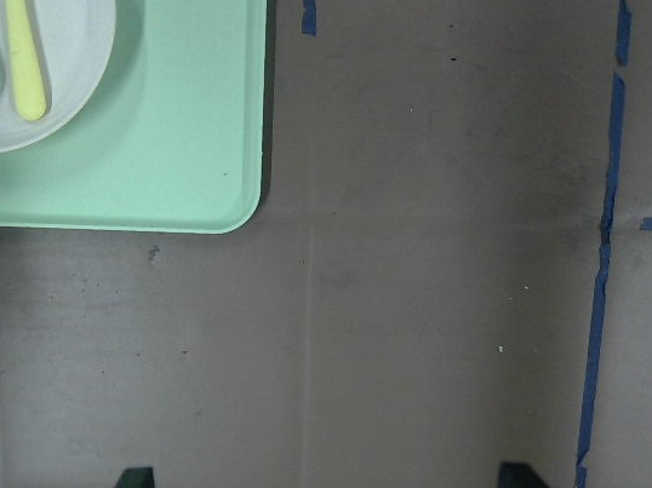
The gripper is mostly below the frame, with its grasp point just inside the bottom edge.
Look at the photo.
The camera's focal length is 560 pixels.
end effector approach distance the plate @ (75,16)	26 centimetres
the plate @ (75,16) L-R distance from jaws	16 centimetres left
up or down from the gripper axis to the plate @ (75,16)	up
